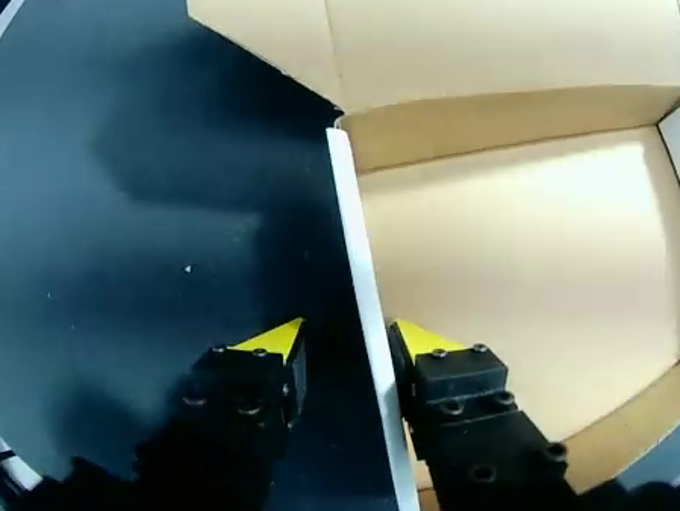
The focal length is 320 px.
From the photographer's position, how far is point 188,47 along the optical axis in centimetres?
12.9

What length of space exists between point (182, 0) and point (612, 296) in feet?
0.94

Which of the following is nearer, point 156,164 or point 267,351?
point 267,351

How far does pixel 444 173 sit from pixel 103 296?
15.8cm

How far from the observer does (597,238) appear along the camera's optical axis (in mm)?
106

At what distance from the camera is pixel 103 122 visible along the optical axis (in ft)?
0.42

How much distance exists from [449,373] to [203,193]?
0.11m

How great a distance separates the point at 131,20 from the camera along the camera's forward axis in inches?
5.34

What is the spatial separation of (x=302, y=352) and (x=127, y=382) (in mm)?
89

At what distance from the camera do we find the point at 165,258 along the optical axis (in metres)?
0.12

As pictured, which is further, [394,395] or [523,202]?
[523,202]

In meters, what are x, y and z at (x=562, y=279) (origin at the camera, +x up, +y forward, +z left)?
(-0.013, 0.107, -0.089)

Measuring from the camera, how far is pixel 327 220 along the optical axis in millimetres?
118

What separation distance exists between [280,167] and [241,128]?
2.7cm

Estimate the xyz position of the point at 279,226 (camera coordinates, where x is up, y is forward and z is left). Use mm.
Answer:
(11, 118, 23)

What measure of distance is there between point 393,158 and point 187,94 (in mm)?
103

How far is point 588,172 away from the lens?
10.9 cm

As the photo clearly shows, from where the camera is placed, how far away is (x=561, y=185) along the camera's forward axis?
10.9 centimetres

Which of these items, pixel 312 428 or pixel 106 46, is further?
pixel 106 46

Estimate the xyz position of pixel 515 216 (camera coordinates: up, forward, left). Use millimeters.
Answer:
(13, 111, -68)

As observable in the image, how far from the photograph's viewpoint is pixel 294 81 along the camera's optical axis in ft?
0.41

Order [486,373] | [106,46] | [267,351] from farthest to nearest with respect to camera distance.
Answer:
[106,46] → [267,351] → [486,373]

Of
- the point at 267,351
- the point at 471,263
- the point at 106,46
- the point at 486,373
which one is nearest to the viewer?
the point at 486,373
